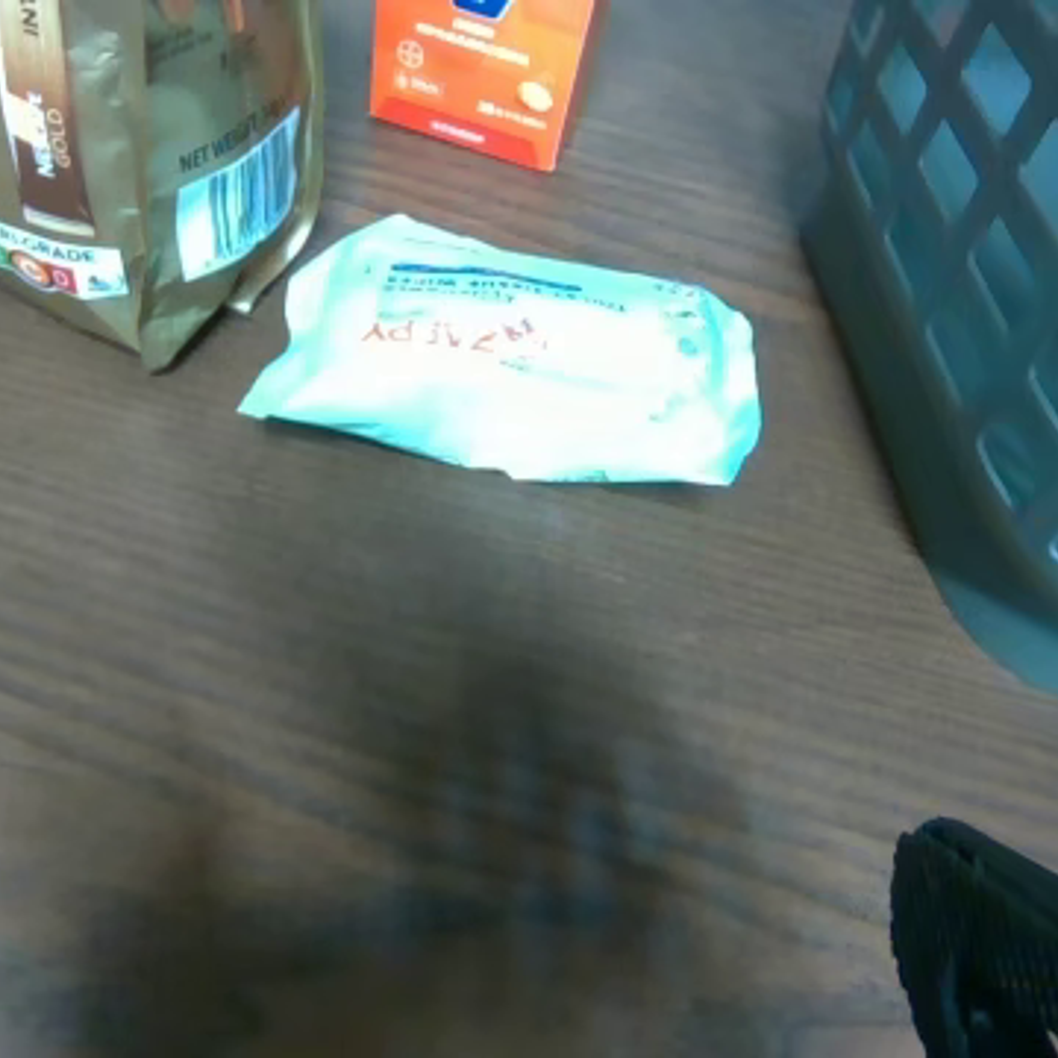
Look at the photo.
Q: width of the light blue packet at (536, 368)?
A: about 0.056 m
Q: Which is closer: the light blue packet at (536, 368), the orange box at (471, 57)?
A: the light blue packet
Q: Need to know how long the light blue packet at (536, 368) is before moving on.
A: about 0.126 m
